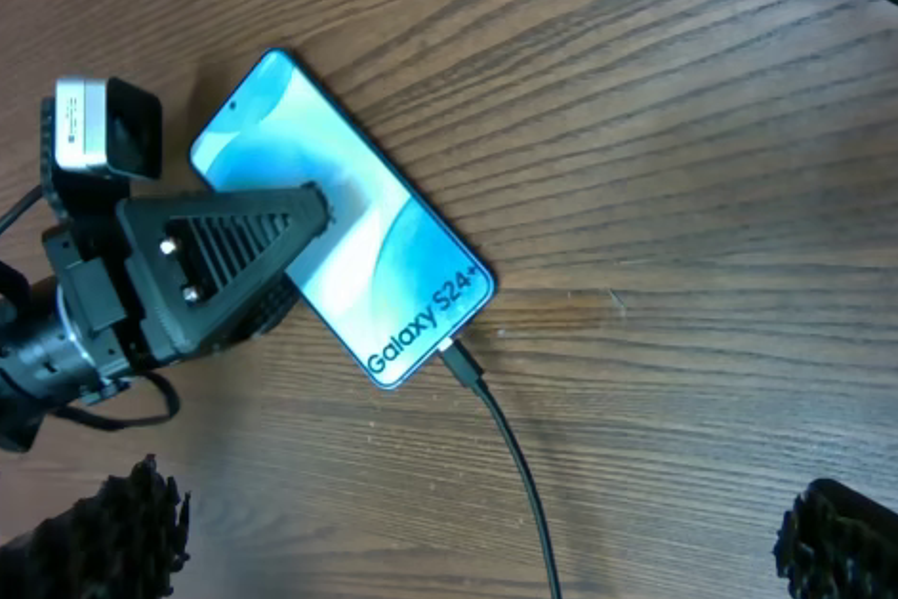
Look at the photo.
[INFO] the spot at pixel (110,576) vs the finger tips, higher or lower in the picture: lower
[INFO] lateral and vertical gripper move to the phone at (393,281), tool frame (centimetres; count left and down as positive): [+5.2, +5.3]
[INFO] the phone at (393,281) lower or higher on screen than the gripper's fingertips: higher
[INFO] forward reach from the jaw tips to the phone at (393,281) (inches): 7.9
